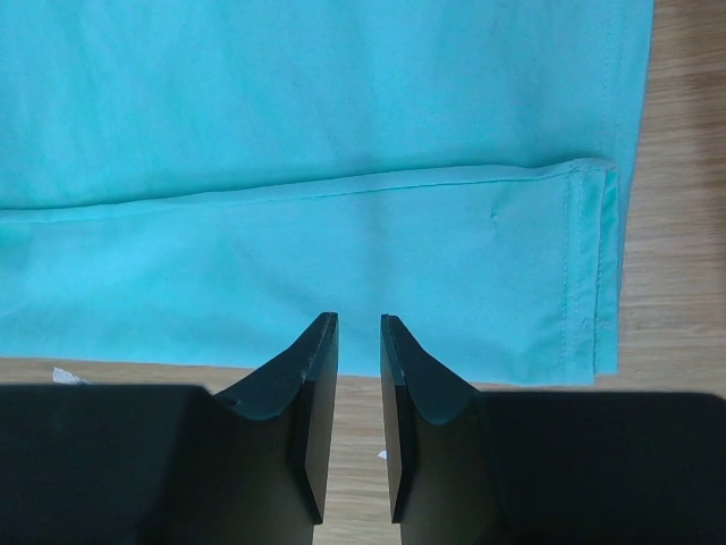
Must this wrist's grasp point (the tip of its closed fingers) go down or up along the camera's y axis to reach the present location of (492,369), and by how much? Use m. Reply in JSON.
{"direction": "down", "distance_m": 0.036}

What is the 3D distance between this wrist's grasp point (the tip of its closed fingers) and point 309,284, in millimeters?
113

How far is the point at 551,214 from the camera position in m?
0.223

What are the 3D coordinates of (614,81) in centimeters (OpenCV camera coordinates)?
(11.6, -8.9, 20.5)

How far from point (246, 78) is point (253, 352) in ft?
0.517

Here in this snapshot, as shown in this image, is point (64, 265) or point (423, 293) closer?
point (423, 293)

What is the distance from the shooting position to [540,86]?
0.694 ft

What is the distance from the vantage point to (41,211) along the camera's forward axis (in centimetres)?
27.9

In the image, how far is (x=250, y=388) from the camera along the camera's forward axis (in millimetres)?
84

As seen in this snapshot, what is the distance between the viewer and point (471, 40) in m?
0.213

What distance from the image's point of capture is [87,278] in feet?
0.938

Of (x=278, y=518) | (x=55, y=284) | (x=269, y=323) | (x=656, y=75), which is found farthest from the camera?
(x=55, y=284)

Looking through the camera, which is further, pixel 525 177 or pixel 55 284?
pixel 55 284

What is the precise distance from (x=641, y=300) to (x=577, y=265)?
3.7 centimetres

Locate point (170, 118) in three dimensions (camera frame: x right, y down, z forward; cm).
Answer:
(-11.0, -8.7, 25.0)

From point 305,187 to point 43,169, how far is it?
17.1cm

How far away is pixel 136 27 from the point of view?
0.242 m

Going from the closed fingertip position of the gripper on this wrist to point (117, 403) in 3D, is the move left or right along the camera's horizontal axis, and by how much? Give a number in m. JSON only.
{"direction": "left", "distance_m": 0.017}

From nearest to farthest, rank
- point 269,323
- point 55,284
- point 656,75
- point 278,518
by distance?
point 278,518 → point 656,75 → point 269,323 → point 55,284

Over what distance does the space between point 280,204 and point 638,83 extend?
187 millimetres

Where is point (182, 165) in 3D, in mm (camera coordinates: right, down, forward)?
(-106, -62, 255)

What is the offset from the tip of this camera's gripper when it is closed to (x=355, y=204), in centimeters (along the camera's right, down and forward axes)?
(-0.2, -5.4, 9.2)

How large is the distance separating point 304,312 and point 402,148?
108mm

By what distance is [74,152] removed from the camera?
267mm

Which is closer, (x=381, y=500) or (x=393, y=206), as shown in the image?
(x=393, y=206)

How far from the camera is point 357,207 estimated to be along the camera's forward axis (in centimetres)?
24.2

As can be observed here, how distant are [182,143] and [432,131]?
141 mm
